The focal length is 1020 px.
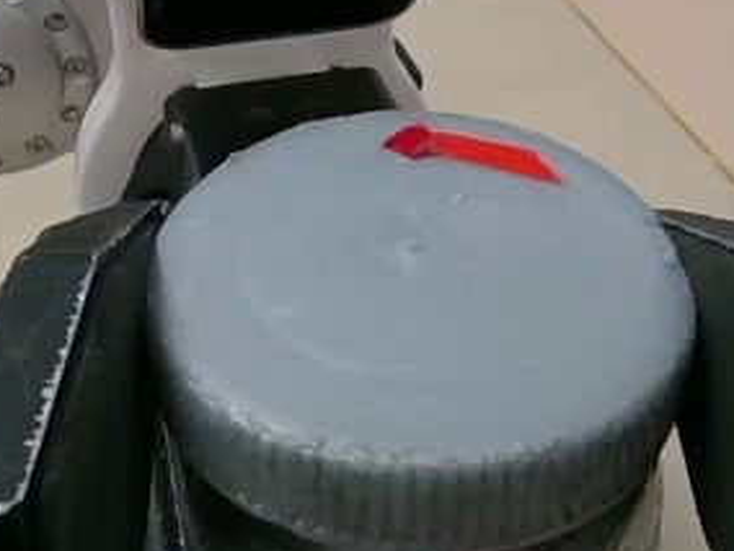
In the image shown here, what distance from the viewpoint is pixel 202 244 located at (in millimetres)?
92

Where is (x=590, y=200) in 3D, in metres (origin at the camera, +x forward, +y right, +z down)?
(0.098, 0.021, -0.007)

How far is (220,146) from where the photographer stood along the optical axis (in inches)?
5.91

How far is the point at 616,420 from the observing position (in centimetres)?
7.9

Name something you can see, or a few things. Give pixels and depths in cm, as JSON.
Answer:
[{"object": "lid", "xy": [417, 311], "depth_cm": 8.6}]

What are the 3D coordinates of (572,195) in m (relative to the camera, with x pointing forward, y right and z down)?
(0.099, 0.020, -0.008)

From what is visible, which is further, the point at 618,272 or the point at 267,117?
the point at 267,117

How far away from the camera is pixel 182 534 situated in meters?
0.097

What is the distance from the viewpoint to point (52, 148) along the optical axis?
0.736 feet

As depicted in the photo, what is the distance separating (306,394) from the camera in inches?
3.10

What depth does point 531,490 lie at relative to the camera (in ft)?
0.254

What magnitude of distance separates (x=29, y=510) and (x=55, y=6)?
0.537 ft

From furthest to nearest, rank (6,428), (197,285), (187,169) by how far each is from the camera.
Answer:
(187,169)
(197,285)
(6,428)

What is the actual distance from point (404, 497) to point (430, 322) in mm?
15

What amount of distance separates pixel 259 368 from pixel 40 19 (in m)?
0.148

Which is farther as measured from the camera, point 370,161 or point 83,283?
point 370,161

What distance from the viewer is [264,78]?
0.504 ft
